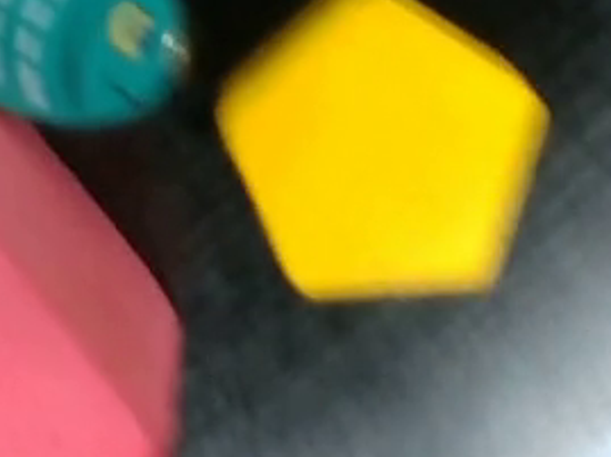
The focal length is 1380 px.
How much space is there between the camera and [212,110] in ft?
0.53

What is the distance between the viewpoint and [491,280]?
0.549ft

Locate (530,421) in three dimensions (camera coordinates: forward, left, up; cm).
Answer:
(17.3, -2.8, -2.4)

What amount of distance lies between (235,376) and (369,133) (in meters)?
0.04

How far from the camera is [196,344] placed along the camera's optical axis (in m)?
0.17

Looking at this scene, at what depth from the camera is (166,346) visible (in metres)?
0.15

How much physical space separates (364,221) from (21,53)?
0.04 m

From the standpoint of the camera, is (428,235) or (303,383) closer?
(428,235)

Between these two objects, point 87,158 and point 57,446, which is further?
point 87,158

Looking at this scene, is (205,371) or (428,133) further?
(205,371)

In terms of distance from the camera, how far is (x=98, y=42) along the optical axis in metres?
0.15

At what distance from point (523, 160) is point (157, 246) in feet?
0.15

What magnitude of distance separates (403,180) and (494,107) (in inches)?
0.48

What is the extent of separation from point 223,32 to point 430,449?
2.30 inches

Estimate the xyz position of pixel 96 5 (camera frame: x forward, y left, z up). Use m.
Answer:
(0.149, 0.023, 0.024)

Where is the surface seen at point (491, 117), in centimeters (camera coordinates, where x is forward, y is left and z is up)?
(14.7, -2.0, 1.2)

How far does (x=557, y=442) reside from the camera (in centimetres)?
17.4

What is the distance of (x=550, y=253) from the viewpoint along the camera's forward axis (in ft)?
0.55

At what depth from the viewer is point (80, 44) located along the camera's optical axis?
0.491 feet

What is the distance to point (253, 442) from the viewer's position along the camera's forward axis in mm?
174
